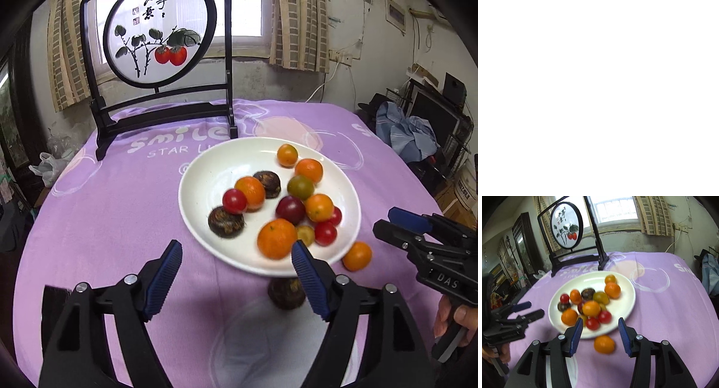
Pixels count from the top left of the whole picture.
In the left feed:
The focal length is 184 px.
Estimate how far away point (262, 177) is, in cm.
25.4
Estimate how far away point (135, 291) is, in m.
0.066
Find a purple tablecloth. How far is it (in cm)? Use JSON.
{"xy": [104, 208], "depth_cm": 25.0}
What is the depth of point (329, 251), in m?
0.191
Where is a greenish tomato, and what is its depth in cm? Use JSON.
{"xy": [300, 188], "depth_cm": 23.7}
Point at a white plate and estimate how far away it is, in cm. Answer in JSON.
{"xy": [209, 166], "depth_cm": 29.1}
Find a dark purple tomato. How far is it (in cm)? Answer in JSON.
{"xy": [290, 210], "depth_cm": 20.7}
